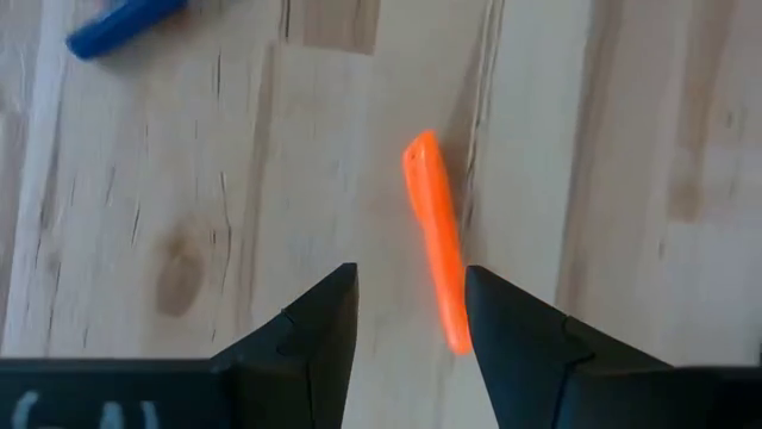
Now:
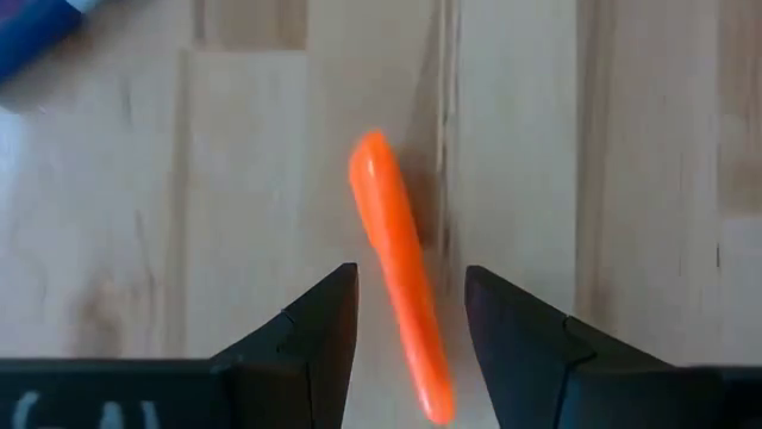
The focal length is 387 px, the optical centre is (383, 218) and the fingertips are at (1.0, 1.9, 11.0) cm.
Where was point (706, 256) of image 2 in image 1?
[653, 250]
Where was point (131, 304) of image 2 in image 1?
[211, 248]
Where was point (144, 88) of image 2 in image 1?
[234, 70]
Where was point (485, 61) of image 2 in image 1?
[512, 80]
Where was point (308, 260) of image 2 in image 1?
[363, 231]
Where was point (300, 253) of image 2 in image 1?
[357, 223]
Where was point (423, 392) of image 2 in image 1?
[451, 331]
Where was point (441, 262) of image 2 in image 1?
[464, 232]
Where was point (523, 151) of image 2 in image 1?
[533, 155]
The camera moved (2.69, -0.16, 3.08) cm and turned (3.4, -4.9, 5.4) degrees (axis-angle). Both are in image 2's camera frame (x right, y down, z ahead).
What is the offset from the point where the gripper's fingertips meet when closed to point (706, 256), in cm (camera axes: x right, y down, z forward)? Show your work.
In image 1: (653, 250)
Lens distortion: small, but there's too little parallax to triangulate reliably
Depth by eye ~ 10.8 cm
Right of the camera = (x - centre x) * depth / focal length = (706 - 383) * 10.8 / 387 = 9.0 cm
Down from the camera = (y - centre y) * depth / focal length = (256 - 218) * 10.8 / 387 = 1.1 cm
From the fingertips = (right, down, depth) - fingertips = (9.0, 1.1, 10.8) - (1.0, 1.9, 11.0) = (8.0, -0.8, -0.2) cm
Would closing now pinch that exact spot? no
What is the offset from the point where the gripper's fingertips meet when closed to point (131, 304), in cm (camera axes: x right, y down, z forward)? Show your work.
In image 1: (211, 248)
Lens distortion: small
Without the rotation = (211, 248) rotated by (-3.4, 4.9, -5.4) degrees = (253, 284)
Disparity in x = 253 - 131 = 122 px
Pixels from centre = 253 - 383 = -130 px
Depth = (focal length * move right - pixels from centre * move ahead) / disparity = (387 * 2.69 - (-130) * 3.08) / 122 = (1041.03 - (-400.4)) / 122 = 1441.43 / 122 = 11.8 cm
Right of the camera = (x - centre x) * depth / focal length = (131 - 383) * 11.8 / 387 = -7.7 cm
Down from the camera = (y - centre y) * depth / focal length = (304 - 218) * 11.8 / 387 = 2.6 cm
From the fingertips = (right, down, depth) - fingertips = (-7.7, 2.6, 11.8) - (1.0, 1.9, 11.0) = (-8.7, 0.7, 0.8) cm
Would closing now pinch that exact spot? no
